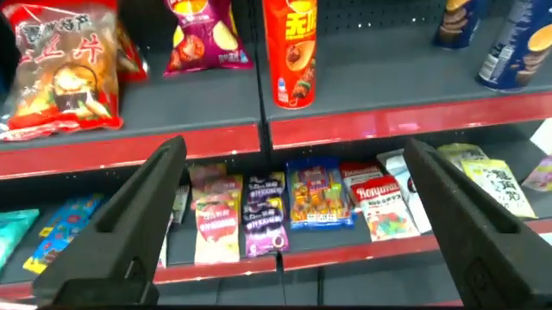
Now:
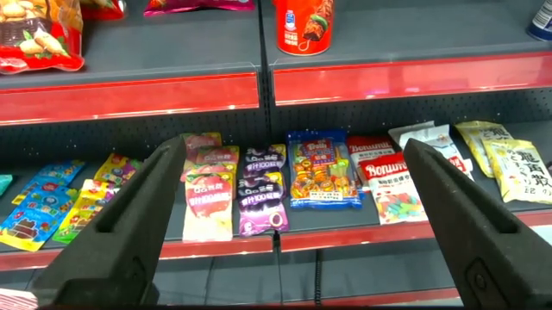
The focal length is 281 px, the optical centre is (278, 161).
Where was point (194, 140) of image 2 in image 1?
[202, 171]
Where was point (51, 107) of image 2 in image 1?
[97, 157]
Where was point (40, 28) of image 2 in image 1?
[90, 98]
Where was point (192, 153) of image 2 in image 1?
[200, 183]
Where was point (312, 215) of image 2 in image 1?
[310, 236]
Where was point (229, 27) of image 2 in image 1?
[234, 85]
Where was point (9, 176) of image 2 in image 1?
[36, 211]
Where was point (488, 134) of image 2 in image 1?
[466, 155]
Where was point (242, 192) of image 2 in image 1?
[247, 217]
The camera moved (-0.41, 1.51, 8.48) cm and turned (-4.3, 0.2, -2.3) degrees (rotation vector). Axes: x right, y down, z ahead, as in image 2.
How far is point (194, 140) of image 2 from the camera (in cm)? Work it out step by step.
Same point in image 1: (202, 171)
Lens distortion: small
With the camera's turn undone = (202, 171) rotated by (4.3, -0.2, 2.3) degrees = (201, 147)
Disparity in x = 201 - 194 = 7 px, too small to triangulate
Depth by eye ≈ 77.1 cm
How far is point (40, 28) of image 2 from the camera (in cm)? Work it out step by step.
Same point in image 1: (90, 98)
Lens distortion: small
With the camera's turn undone = (90, 98) rotated by (4.3, -0.2, 2.3) degrees = (88, 67)
Disparity in x = 88 - 40 = 48 px
Pixels from centre = 88 - 278 = -190 px
Depth = (focal length * move right - pixels from centre * move ahead) / disparity = (281 * (-0.41) - (-190) * 8.48) / 48 = (-115.21 - (-1611.2)) / 48 = 1495.99 / 48 = 31.2 cm
